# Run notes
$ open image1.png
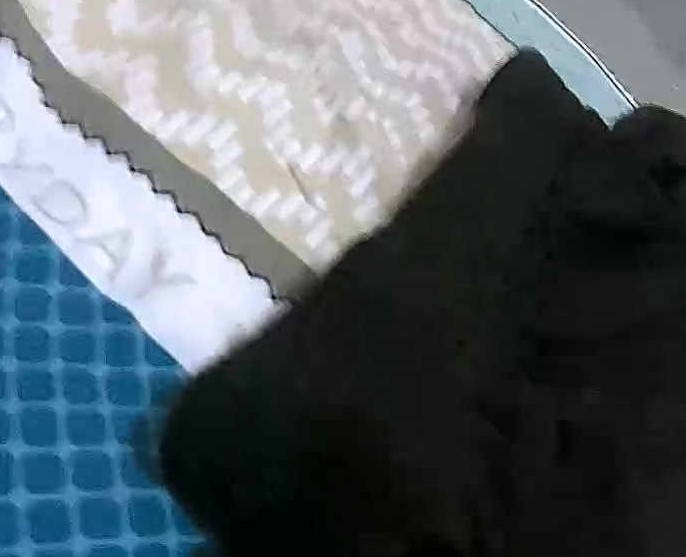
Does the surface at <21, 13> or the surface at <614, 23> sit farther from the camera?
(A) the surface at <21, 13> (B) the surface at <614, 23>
B

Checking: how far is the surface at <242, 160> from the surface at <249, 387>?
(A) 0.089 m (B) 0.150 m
A

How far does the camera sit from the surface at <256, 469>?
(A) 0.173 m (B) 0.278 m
A

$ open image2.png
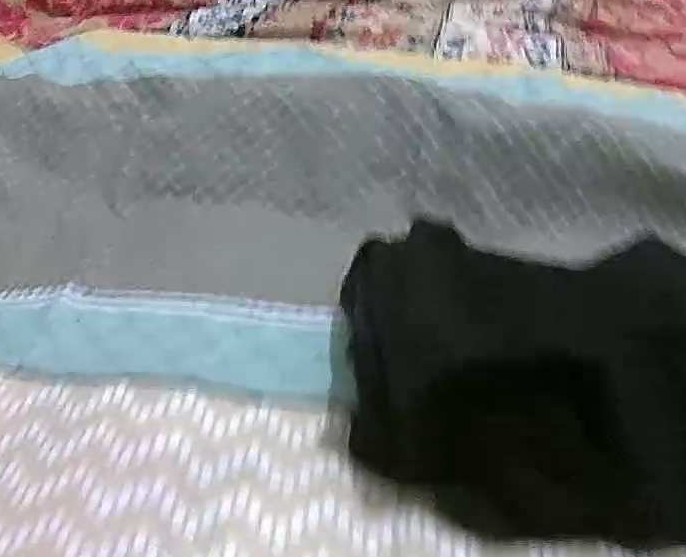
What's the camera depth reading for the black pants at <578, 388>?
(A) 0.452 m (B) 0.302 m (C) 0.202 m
B

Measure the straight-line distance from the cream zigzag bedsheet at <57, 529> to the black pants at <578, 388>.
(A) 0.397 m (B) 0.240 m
B

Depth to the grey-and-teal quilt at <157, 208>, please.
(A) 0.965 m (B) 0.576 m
B

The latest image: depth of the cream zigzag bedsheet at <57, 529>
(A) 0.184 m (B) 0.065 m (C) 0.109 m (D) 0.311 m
D

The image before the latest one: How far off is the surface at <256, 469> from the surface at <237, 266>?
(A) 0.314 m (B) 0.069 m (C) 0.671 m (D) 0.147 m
B

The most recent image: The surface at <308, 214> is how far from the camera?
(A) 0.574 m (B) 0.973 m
A

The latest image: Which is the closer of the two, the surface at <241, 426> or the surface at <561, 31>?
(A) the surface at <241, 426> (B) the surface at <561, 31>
A

